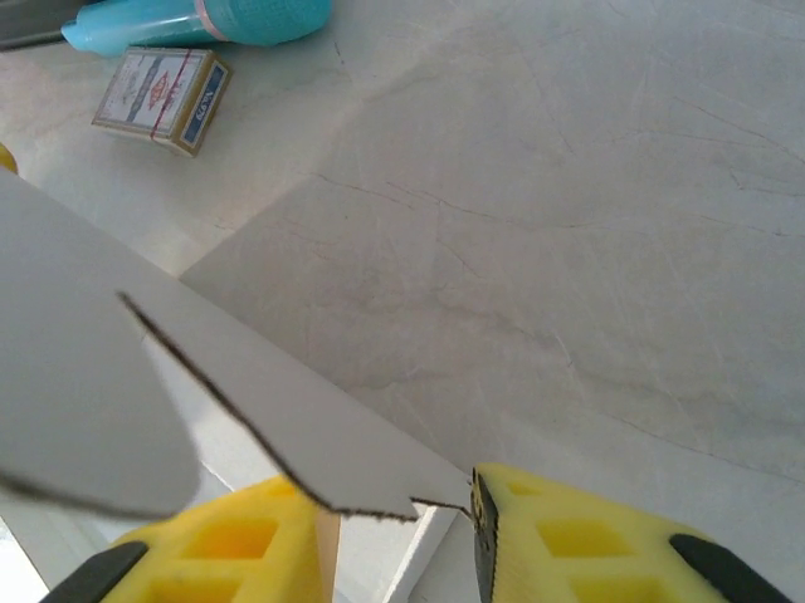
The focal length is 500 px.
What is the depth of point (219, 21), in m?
0.266
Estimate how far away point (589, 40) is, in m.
0.204
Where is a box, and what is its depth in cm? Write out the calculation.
Position in the image: (164, 93)
Endpoints: (148, 139), (178, 49)
Size in the image = sqrt((178 - 148)^2 + (139 - 49)^2) = 95 px
True size: about 5.9 cm
Distance from the camera = focal length * true size / size in the image = 500 * 5.9 / 95 = 31.1 cm
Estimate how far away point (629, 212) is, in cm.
18.0
